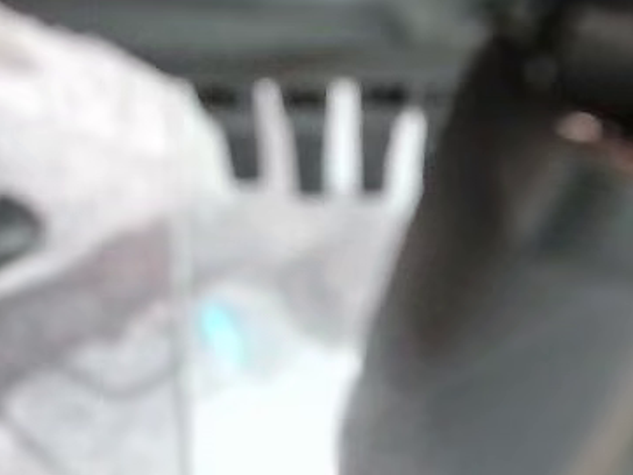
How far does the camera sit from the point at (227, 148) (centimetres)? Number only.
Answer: 12.3
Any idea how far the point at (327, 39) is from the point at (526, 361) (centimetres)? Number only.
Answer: 4.5
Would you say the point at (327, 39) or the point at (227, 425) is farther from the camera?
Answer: point at (227, 425)
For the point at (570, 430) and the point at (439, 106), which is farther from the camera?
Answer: point at (439, 106)
